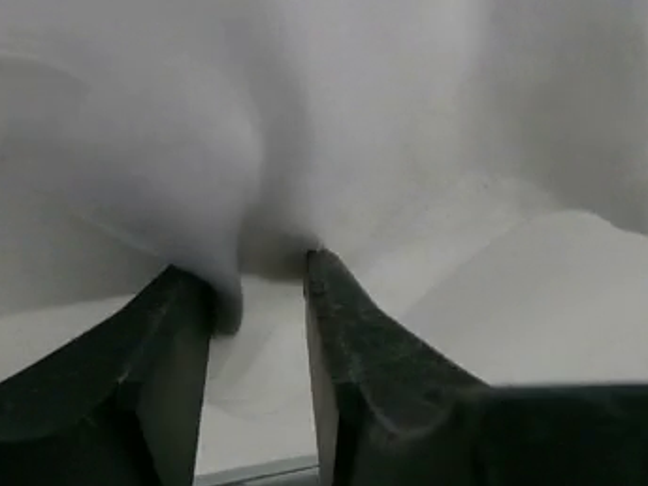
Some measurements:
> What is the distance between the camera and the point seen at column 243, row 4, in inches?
4.5 inches.
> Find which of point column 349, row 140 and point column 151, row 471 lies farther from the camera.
Point column 349, row 140.
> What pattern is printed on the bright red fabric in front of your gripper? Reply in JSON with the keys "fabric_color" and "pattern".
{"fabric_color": "white or pale grey, not bright red", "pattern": "none visible, only folds and shadows"}
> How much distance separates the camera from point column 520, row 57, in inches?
5.4 inches.
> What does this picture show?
It shows my dark two-fingered gripper up close to folded, pale material that looks like cloth.
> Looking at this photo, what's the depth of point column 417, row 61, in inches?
5.2 inches.
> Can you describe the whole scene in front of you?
My two dark gripper fingers reach up from the bottom of the view, with a gap between them. Behind and above them, soft white or pale grey material that looks like cloth fills most of the view, with folds and shadows across it. A thin grey edge shows at the bottom, between the fingers.
